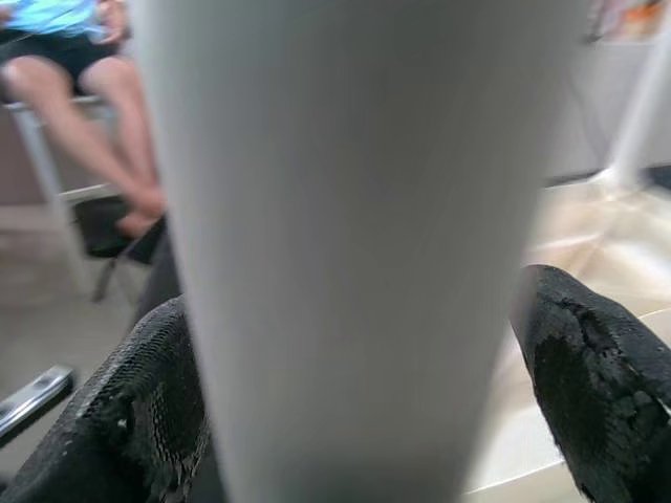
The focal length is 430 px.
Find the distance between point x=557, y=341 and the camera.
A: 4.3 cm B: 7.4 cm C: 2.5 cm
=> B: 7.4 cm
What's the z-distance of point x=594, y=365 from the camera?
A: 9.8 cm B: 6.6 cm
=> B: 6.6 cm
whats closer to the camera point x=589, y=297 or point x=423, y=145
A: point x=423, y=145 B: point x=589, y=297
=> A: point x=423, y=145
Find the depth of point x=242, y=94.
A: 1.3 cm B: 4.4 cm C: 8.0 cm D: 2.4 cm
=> B: 4.4 cm
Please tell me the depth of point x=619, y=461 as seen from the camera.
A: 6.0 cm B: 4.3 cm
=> A: 6.0 cm
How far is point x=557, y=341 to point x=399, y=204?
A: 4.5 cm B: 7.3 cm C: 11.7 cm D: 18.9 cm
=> A: 4.5 cm
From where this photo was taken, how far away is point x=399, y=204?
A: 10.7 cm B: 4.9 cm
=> B: 4.9 cm
